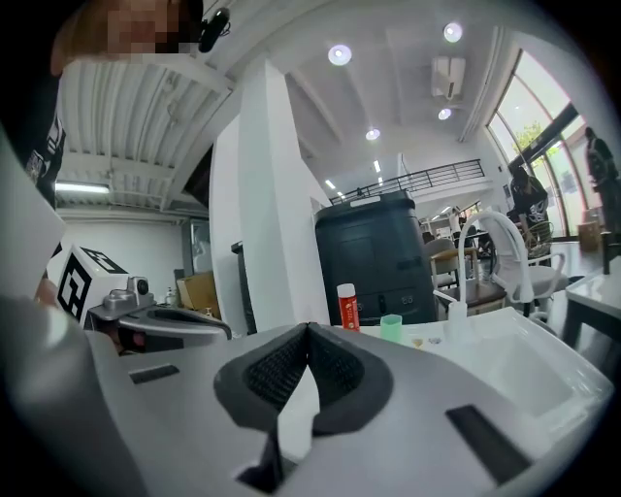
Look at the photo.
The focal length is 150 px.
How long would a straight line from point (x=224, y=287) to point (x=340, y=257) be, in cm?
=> approx 101.3 cm
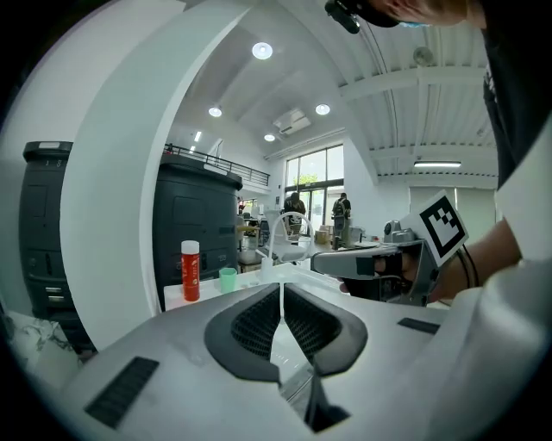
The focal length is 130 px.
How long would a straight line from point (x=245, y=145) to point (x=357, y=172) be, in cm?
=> approx 531.3 cm
